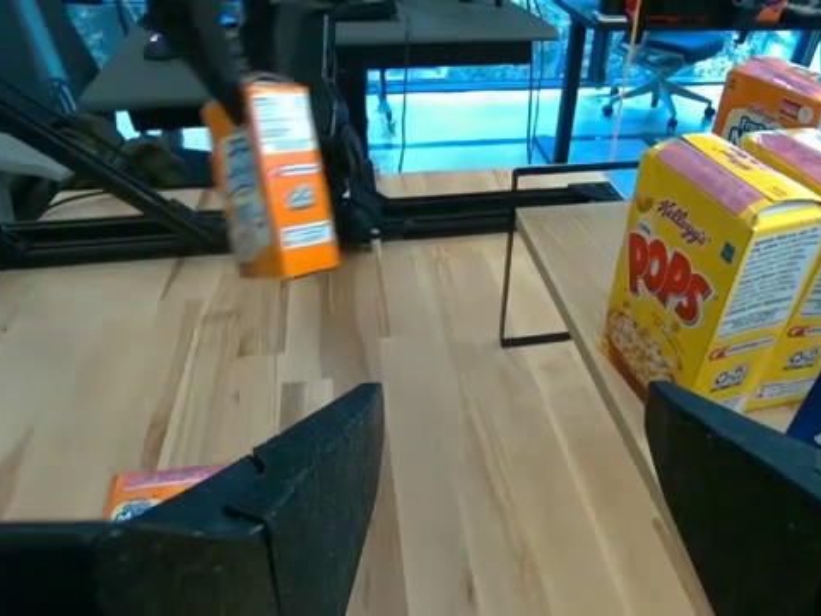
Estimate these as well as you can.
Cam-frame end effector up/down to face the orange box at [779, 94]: Up.
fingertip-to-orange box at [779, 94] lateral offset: Right 0.17 m.
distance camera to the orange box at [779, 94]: 0.33 m.
